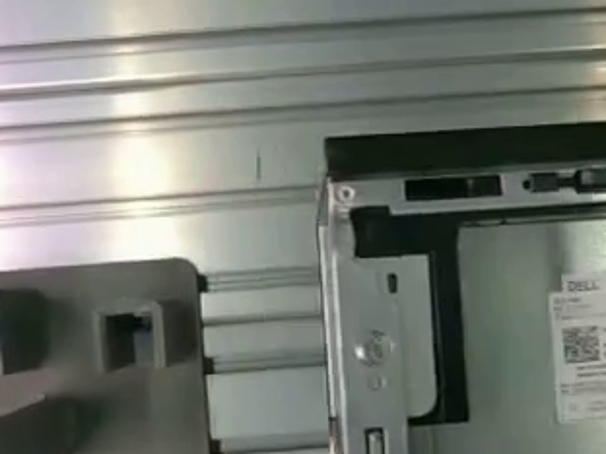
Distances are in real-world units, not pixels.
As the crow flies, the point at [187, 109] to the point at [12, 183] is 9.3 centimeters.
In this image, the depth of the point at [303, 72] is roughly 38.4 centimeters.
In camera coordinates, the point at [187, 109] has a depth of 38.3 centimeters.
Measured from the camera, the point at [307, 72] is 38.4 centimeters away.
